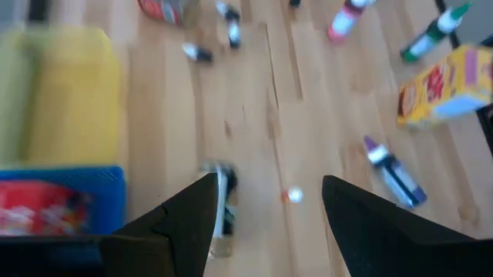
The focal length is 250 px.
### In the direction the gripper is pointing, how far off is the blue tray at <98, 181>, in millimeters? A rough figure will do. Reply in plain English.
The blue tray at <98, 181>: 187 mm.

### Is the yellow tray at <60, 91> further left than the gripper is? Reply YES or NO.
YES.

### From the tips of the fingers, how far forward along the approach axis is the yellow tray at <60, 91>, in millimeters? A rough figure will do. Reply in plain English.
273 mm along the approach axis.

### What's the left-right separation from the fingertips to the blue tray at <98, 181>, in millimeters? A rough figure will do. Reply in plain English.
It's 206 mm to the left.

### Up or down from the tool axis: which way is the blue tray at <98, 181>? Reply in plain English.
You'd move down.

